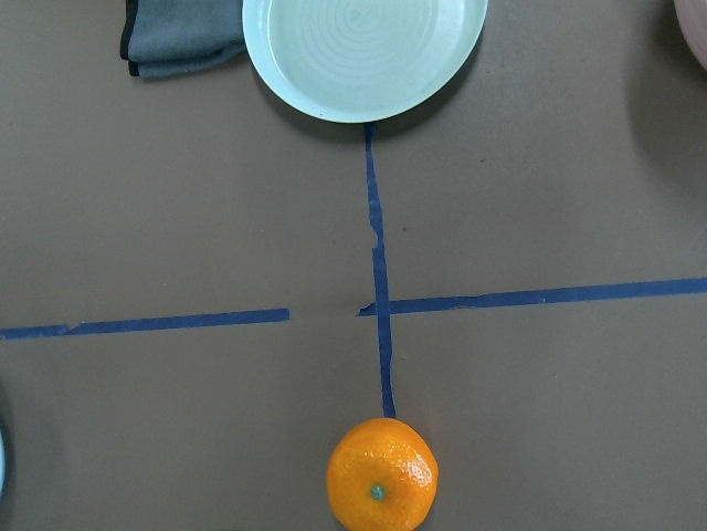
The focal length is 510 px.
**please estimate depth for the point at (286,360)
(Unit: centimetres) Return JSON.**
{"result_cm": 39}

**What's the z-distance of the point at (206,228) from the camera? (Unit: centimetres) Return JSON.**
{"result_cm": 41}

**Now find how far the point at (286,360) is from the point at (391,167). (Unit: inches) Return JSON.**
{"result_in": 7}

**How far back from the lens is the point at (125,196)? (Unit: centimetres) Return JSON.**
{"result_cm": 43}

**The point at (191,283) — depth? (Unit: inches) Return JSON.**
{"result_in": 16}

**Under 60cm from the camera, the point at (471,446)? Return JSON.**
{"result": true}

